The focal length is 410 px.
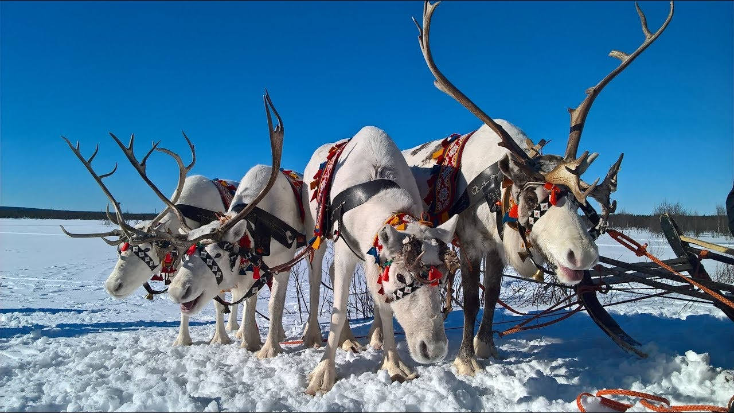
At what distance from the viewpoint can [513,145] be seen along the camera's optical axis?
11.1 feet

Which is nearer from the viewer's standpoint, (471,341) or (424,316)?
(424,316)

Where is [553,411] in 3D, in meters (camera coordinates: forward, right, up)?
(2.66, 1.21, -1.33)

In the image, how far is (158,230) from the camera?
13.7 ft

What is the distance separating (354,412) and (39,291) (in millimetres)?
8456

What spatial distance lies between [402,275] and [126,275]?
3.16 m

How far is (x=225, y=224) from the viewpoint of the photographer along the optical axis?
156 inches

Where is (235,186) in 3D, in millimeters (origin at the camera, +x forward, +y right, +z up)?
(6418, -2047, 318)

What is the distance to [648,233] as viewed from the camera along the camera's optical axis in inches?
852

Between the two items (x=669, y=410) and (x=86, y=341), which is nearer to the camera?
(x=669, y=410)

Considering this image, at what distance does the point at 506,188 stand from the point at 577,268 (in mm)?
886

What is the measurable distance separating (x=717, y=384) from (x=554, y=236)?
1682mm

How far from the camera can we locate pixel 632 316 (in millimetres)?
5527

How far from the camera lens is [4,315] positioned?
19.1 feet

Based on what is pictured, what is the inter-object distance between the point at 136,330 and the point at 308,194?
3.15 m

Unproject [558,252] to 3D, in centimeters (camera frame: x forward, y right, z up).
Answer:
(288, 134, -32)

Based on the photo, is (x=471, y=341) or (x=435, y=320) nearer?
(x=435, y=320)

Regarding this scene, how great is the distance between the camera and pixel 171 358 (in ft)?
13.3

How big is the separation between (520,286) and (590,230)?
6.34 m

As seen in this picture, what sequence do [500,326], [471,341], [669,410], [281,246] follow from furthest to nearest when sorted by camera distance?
1. [500,326]
2. [281,246]
3. [471,341]
4. [669,410]

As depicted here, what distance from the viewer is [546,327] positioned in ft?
17.1

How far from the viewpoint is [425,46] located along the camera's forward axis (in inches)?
150

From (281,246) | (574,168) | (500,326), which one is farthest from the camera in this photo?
(500,326)
